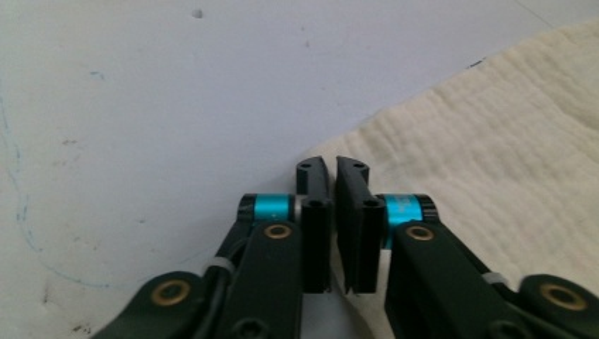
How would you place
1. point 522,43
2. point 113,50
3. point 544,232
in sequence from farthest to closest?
point 522,43, point 113,50, point 544,232

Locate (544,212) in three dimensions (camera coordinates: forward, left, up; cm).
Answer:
(12.4, -10.0, -1.8)

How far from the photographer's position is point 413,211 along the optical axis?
7.7cm

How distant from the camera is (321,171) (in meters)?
0.09

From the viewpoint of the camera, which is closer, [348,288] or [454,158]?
[348,288]

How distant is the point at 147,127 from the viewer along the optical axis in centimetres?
12.2

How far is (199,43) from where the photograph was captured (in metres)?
0.15

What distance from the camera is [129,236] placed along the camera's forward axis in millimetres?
101

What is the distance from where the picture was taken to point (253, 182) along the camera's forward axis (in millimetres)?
116

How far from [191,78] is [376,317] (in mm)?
120

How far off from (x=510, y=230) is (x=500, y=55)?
0.11m

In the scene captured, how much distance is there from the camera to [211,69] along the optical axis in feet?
0.46

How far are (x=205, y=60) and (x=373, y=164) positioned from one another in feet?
0.30

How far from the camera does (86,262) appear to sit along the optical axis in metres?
0.10

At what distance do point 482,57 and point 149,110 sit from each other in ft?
0.57

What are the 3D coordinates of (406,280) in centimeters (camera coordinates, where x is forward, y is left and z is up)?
(6.3, -2.2, -2.3)

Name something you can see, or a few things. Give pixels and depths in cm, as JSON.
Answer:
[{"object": "cloth", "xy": [493, 141], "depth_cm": 13.9}]
